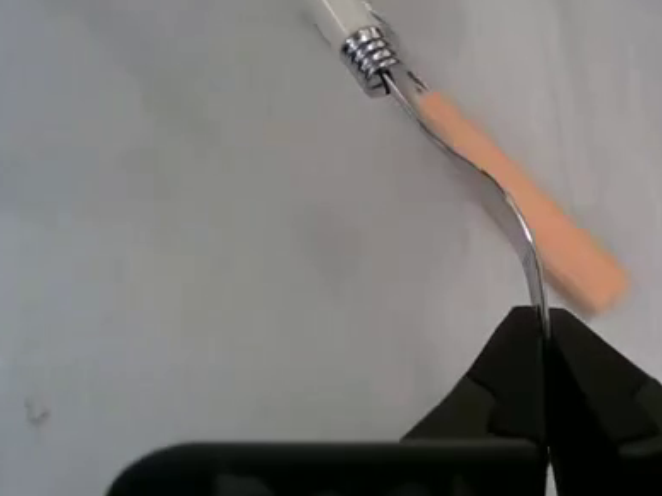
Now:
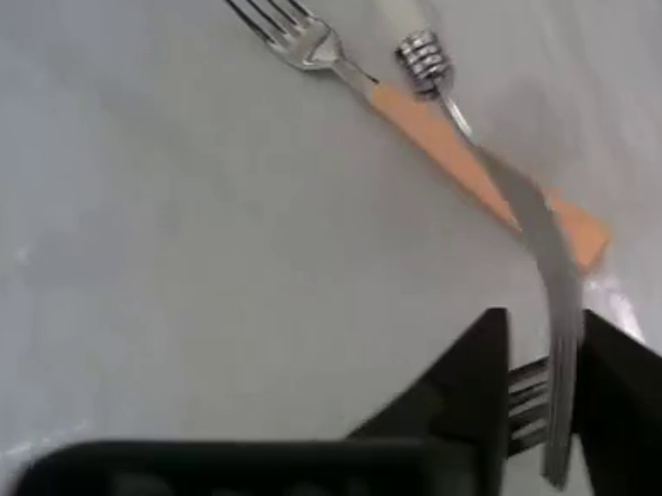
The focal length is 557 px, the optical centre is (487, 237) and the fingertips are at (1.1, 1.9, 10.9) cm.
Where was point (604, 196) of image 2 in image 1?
[627, 242]
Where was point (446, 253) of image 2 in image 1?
[463, 267]
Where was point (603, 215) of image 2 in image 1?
[622, 259]
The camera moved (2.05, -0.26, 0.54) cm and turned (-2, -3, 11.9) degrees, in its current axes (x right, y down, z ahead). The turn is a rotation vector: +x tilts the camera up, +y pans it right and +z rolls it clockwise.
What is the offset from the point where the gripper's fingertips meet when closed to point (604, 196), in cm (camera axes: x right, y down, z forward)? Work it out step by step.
Same point in image 1: (627, 242)
Lens distortion: small
With the camera's turn undone = (627, 242) rotated by (2, 3, -11.9) degrees = (654, 190)
Disparity in x = 654 - 604 = 50 px
Pixels from centre = 654 - 487 = 167 px
Depth = (focal length · move right - pixels from centre · move ahead) / disparity = (557 · 2.05 - 167 · 0.54) / 50 = (1141.85 - 90.18) / 50 = 1051.67 / 50 = 21.0 cm
Right of the camera = (x - centre x) · depth / focal length = (604 - 487) · 21.0 / 557 = 4.4 cm
Down from the camera = (y - centre y) · depth / focal length = (196 - 237) · 21.0 / 557 = -1.5 cm
Offset = (right, down, depth) - fingertips = (4.4, -1.5, 21.0) - (1.1, 1.9, 10.9) = (3.3, -3.4, 10.1) cm
Between the fingers? no
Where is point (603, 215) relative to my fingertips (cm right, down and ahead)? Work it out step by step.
Same point in image 1: (622, 259)
Lens distortion: small
With the camera's turn undone = (622, 259) rotated by (2, 3, -11.9) degrees = (653, 208)
Disparity in x = 653 - 603 = 50 px
Pixels from centre = 653 - 487 = 166 px
Depth = (focal length · move right - pixels from centre · move ahead) / disparity = (557 · 2.05 - 166 · 0.54) / 50 = (1141.85 - 89.64) / 50 = 1052.21 / 50 = 21.0 cm
Right of the camera = (x - centre x) · depth / focal length = (603 - 487) · 21.0 / 557 = 4.4 cm
Down from the camera = (y - centre y) · depth / focal length = (215 - 237) · 21.0 / 557 = -0.8 cm
Offset = (right, down, depth) - fingertips = (4.4, -0.8, 21.0) - (1.1, 1.9, 10.9) = (3.3, -2.7, 10.1) cm
Between the fingers? no
